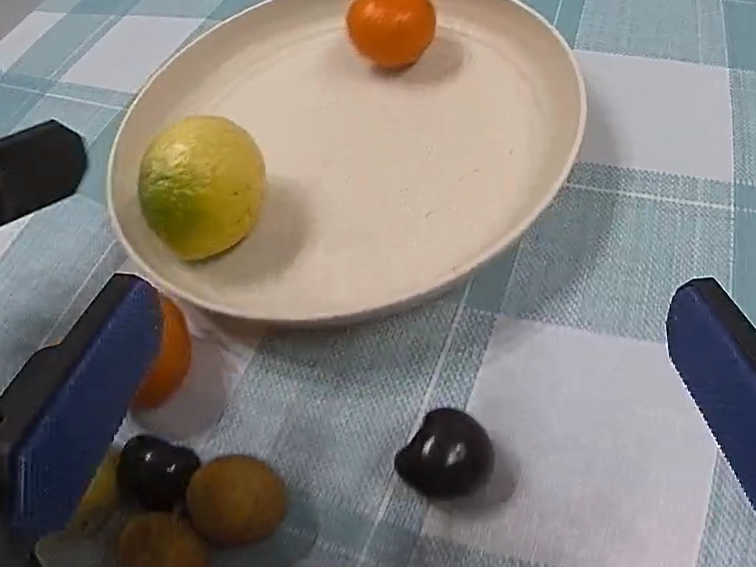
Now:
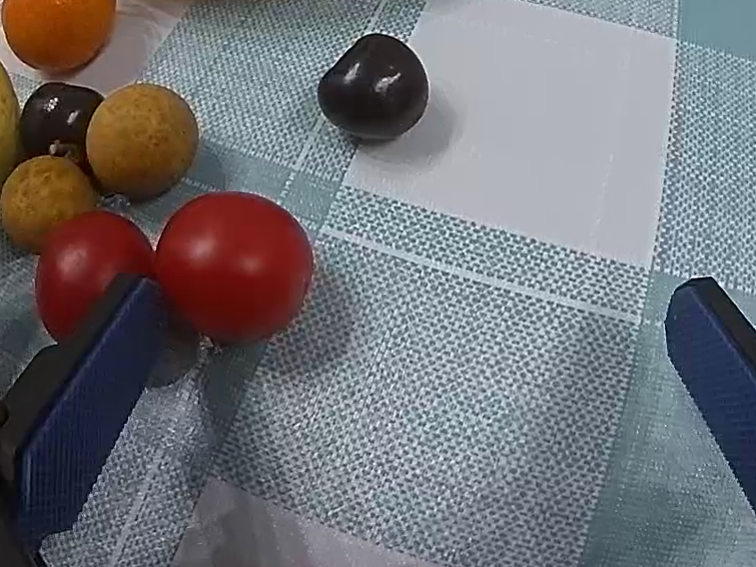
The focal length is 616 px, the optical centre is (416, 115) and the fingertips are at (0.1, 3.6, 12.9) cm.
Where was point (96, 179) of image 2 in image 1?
[201, 533]
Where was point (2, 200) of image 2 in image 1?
[119, 548]
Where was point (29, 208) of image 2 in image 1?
[146, 561]
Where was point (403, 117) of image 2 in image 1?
[473, 483]
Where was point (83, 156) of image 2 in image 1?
[185, 509]
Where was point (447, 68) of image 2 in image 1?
[511, 415]
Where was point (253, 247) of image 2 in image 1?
out of view
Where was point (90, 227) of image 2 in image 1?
out of view
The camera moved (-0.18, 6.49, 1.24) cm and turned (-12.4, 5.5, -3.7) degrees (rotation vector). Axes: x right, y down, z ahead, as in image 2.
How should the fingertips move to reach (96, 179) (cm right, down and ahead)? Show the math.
Same point in image 1: (201, 533)
Lens distortion: too large to triangulate
Depth ≈ 14.3 cm
Right of the camera ≈ -8.3 cm
Down from the camera ≈ 1.7 cm
From the fingertips = (right, down, depth) − fingertips = (-8.3, 1.7, 14.3) − (0.1, 3.6, 12.9) = (-8.4, -1.9, 1.4) cm
Between the fingers? no
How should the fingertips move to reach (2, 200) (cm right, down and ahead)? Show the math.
Same point in image 1: (119, 548)
Lens distortion: too large to triangulate
Depth ≈ 12.4 cm
Right of the camera ≈ -10.1 cm
Down from the camera ≈ 2.1 cm
From the fingertips = (right, down, depth) − fingertips = (-10.1, 2.1, 12.4) − (0.1, 3.6, 12.9) = (-10.2, -1.5, -0.5) cm
Between the fingers? no
